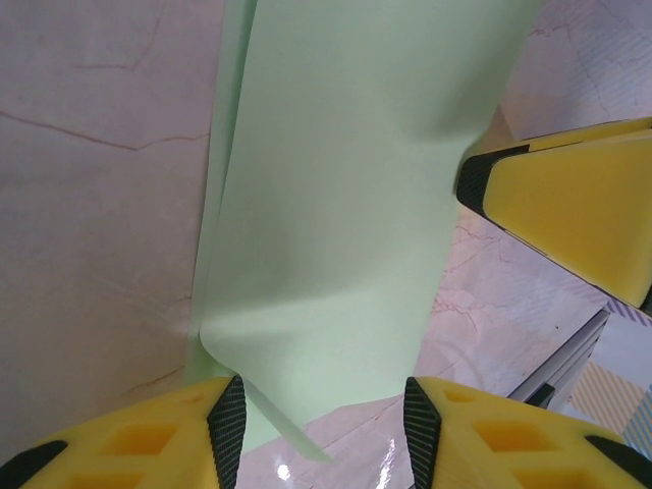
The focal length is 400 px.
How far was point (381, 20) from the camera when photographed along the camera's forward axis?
0.087 m

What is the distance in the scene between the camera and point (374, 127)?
9.9cm

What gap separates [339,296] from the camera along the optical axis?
117 millimetres

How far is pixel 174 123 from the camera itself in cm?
6.7

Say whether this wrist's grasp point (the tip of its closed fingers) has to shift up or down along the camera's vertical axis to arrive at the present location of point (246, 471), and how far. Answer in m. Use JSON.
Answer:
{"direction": "down", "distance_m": 0.033}

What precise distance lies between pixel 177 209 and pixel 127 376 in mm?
36

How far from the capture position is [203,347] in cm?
9.0

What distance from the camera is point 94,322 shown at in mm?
71

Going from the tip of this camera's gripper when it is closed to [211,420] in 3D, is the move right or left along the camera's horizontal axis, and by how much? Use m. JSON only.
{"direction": "left", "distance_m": 0.020}

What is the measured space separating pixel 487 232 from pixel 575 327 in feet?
1.065

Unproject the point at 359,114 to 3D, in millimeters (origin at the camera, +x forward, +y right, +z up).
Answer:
(94, 9, 31)

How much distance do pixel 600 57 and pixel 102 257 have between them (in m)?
0.214

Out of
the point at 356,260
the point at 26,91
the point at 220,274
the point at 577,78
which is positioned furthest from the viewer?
the point at 577,78

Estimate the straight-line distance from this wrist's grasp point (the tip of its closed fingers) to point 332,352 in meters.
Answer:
0.034

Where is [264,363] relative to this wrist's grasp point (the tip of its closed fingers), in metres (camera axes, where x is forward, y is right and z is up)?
(0.014, -0.016, 0.004)

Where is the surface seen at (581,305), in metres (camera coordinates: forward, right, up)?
(0.388, 0.255, -0.058)

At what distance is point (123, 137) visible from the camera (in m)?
0.062

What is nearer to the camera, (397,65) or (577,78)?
(397,65)

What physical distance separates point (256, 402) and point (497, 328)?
0.564 feet

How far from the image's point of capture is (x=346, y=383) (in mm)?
140

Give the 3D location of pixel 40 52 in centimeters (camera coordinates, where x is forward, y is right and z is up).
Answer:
(5.2, -3.7, 2.5)

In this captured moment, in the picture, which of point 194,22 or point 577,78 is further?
point 577,78

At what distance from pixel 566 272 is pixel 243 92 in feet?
0.981

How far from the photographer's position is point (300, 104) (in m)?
0.082

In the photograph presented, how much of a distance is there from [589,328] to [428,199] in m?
0.485

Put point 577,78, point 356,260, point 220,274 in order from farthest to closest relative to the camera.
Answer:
point 577,78 → point 356,260 → point 220,274

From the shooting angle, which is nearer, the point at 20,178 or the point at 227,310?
the point at 20,178
